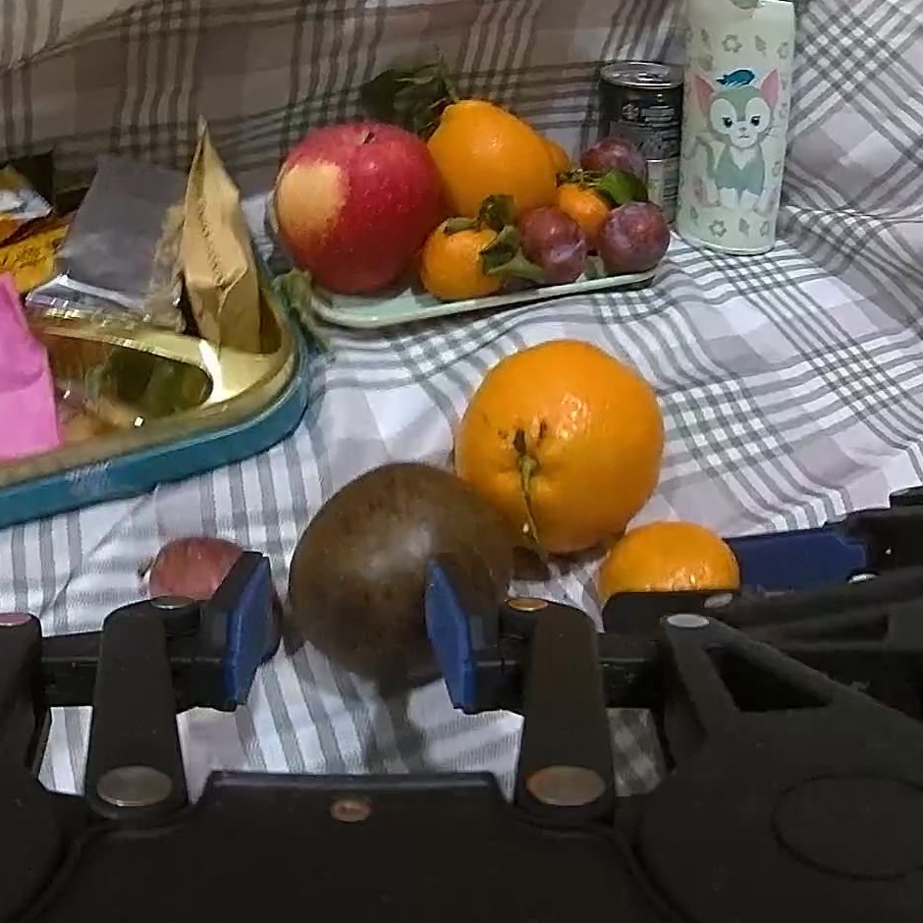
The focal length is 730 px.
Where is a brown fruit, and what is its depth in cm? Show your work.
Location: (360, 564)
Opposite edges: (324, 653), (468, 486)
Size in the image = √((468 - 324)² + (653 - 486)²) = 221 px
Real size ≈ 6.0 cm
Depth = focal length · real size / size in the image = 730 · 6.0 / 221 = 19.8 cm
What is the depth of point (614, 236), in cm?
33.4
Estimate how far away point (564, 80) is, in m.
0.41
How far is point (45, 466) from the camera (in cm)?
24.3
